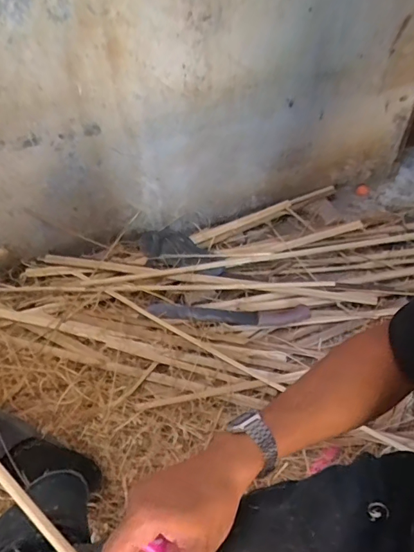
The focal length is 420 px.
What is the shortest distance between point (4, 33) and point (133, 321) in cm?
63.5

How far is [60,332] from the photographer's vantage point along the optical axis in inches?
39.20

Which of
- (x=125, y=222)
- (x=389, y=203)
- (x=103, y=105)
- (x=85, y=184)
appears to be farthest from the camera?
(x=389, y=203)

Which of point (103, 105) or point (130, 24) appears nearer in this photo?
point (130, 24)

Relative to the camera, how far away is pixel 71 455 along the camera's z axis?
836 mm

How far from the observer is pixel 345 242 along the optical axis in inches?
46.79

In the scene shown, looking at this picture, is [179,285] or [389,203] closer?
[179,285]

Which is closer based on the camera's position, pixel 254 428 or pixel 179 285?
pixel 254 428

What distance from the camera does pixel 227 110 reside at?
1066mm

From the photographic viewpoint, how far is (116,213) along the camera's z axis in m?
1.151

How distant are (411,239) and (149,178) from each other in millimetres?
757

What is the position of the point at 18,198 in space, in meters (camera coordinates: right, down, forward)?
(-0.454, -0.187, 1.021)

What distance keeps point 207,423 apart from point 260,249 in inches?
19.63

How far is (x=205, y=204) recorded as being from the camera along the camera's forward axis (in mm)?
1273

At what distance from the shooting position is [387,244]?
119.6 centimetres

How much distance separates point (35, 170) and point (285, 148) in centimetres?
67.1

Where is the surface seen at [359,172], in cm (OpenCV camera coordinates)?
(49.2, -33.5, 136.6)

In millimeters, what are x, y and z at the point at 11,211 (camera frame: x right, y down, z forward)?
(-478, -158, 1038)

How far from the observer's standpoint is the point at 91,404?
0.894m

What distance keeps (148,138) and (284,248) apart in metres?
0.453

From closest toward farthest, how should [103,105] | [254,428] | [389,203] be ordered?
[254,428] → [103,105] → [389,203]

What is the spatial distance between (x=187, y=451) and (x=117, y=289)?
1.359 ft

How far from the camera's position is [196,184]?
1.178 metres
